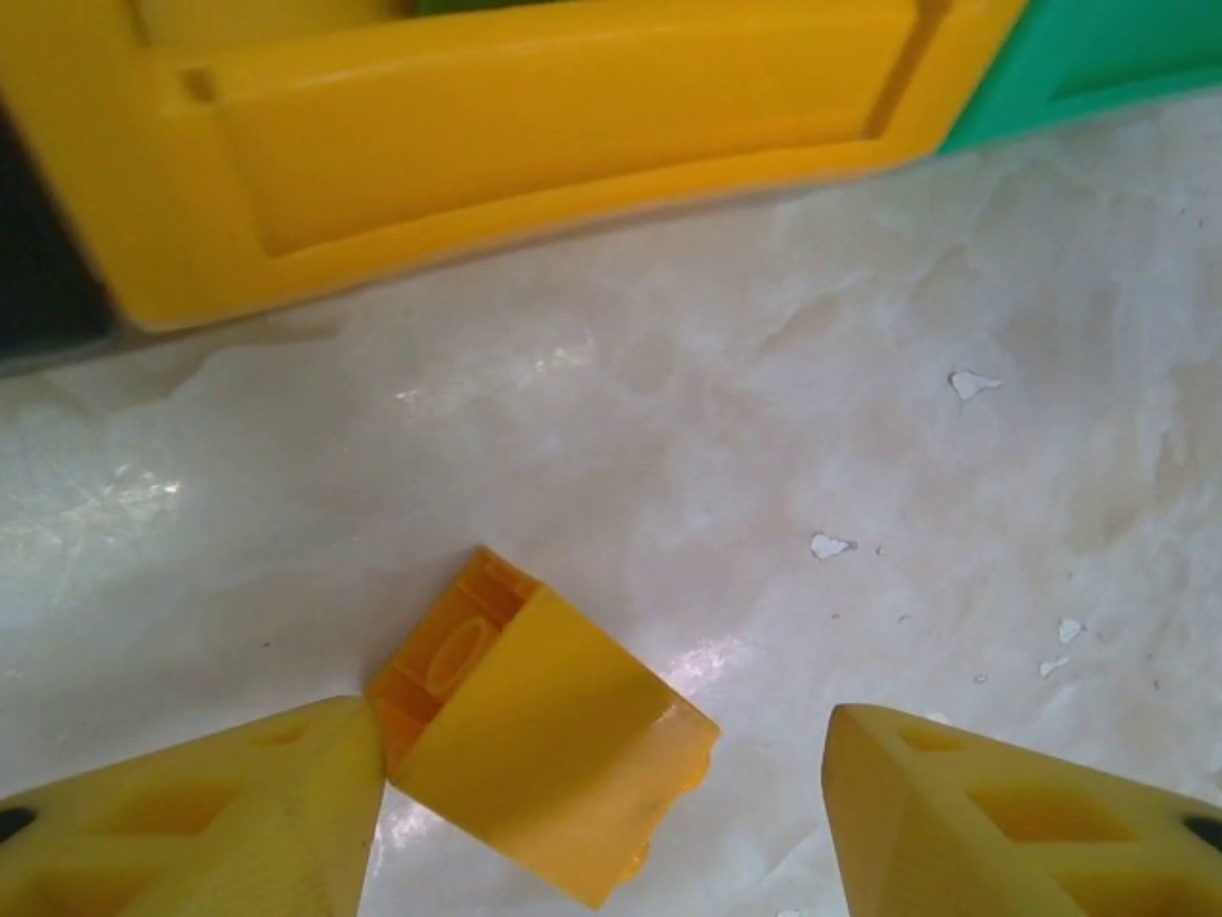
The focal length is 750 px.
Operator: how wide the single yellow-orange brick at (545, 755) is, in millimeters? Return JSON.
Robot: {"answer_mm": 32}
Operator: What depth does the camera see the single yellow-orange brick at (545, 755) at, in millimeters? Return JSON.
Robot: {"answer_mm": 103}
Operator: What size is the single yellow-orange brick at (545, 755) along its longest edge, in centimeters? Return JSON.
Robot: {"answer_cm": 5}
